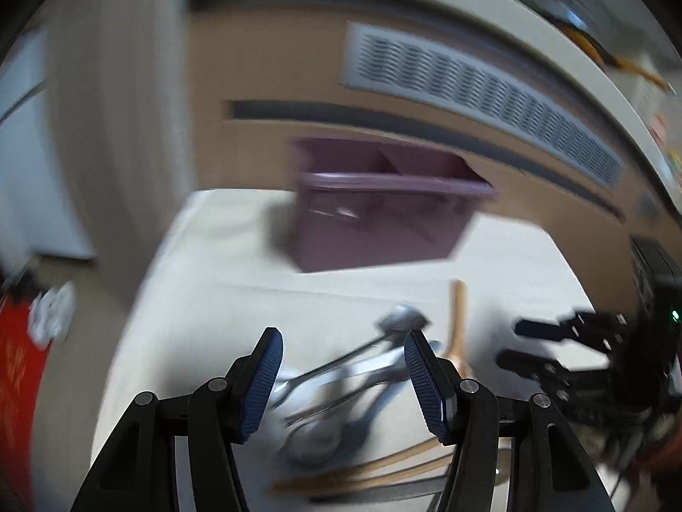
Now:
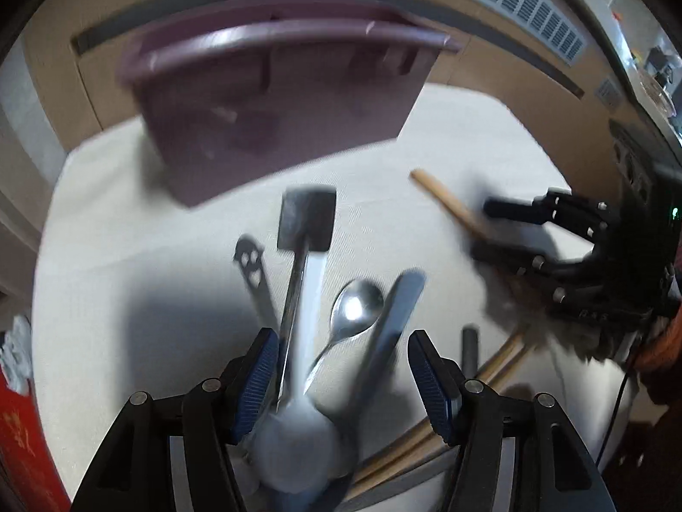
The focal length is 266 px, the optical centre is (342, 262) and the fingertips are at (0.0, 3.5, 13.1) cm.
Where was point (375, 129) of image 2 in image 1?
[434, 250]
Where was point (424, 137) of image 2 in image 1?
[471, 260]
